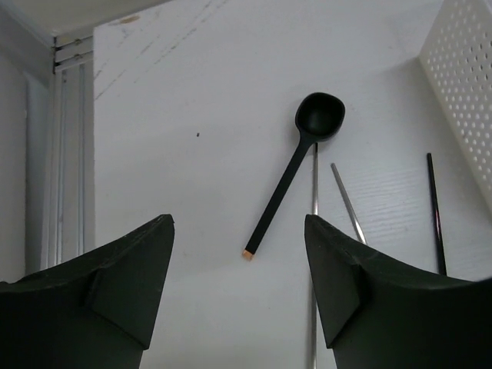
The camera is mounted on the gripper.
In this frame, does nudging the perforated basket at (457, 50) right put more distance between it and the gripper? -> yes
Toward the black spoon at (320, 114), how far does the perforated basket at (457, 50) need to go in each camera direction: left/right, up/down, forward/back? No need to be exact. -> left 105 mm, down 43 mm and forward 50 mm
